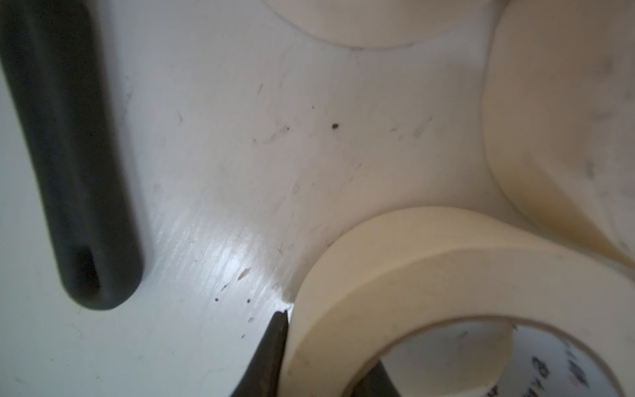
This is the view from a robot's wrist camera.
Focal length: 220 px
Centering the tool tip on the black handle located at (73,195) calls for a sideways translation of 3.3in to the left.
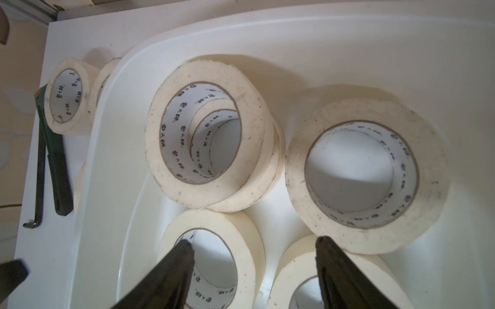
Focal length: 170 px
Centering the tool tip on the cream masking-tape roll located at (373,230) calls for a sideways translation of 3.6in to the right.
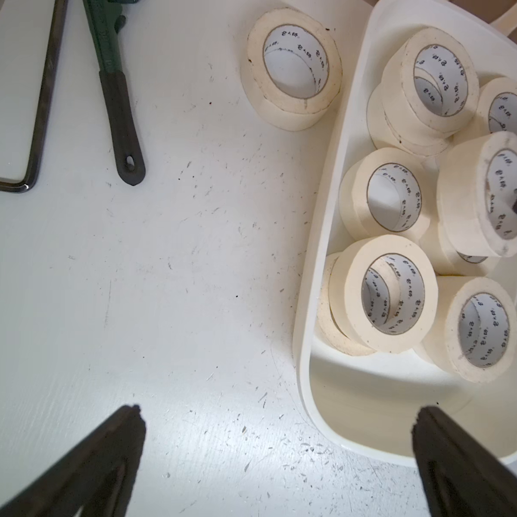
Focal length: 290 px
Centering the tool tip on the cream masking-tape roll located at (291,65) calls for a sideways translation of 0.6in to the right.
